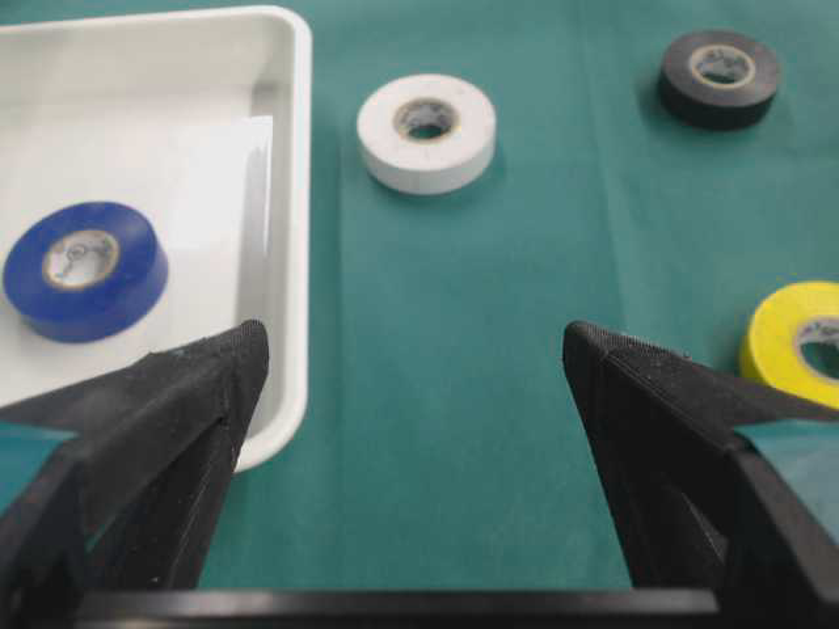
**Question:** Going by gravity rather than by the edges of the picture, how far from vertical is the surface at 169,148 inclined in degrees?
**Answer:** 89 degrees

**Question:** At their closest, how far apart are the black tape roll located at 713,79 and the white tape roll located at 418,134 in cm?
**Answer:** 9.9 cm

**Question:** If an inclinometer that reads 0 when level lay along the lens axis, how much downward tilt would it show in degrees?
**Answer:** 56 degrees

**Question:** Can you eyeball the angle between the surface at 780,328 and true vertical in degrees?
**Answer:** 88 degrees

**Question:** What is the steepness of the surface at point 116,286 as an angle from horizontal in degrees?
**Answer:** 3 degrees

